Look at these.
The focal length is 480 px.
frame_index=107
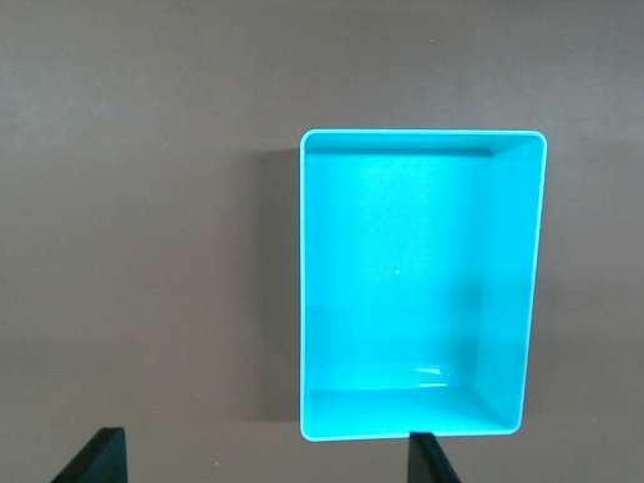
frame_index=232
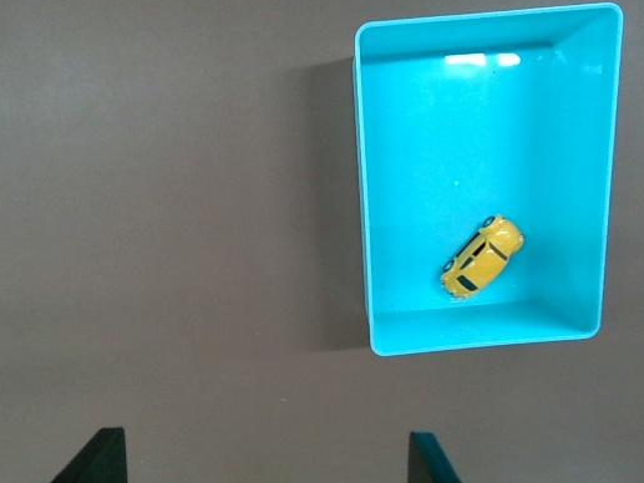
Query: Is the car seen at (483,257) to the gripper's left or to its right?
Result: Right
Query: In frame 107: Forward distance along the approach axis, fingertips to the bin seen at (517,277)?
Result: Approx. 35.3 cm
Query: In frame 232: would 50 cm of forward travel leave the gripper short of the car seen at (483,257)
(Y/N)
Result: N
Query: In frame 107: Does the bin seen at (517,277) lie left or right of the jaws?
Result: Right
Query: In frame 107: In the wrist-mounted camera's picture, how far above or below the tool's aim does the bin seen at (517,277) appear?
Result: 0.7 cm up
